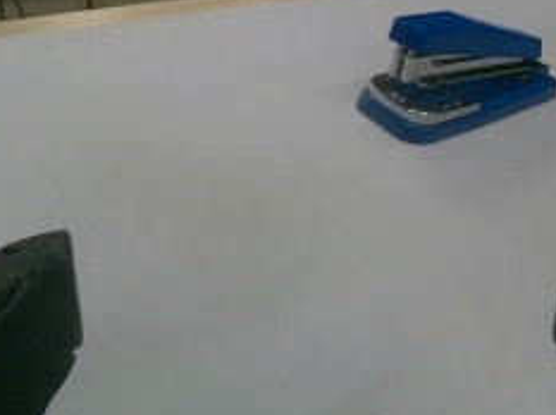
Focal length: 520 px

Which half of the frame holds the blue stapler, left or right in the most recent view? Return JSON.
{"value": "right"}
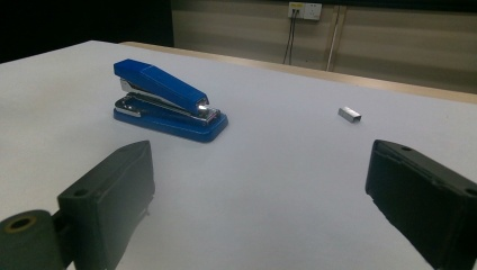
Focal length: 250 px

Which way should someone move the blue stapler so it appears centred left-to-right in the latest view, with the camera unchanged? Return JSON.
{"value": "right"}
